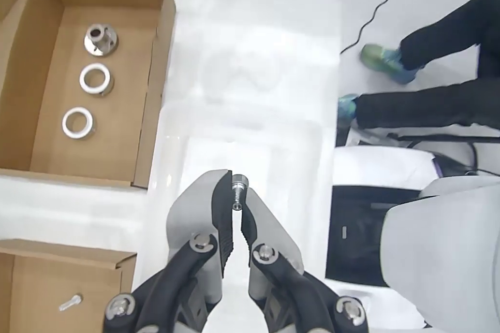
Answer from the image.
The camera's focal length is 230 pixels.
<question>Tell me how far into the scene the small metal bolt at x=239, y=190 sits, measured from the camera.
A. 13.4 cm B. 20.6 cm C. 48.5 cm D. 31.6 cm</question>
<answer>A.</answer>
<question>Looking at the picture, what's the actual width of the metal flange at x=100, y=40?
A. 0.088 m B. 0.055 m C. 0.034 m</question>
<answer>B.</answer>
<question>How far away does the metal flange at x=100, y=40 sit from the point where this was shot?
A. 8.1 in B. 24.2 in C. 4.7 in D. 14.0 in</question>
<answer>D.</answer>
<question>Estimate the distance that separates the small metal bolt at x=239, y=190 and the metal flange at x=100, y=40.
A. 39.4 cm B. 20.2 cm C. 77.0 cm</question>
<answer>A.</answer>
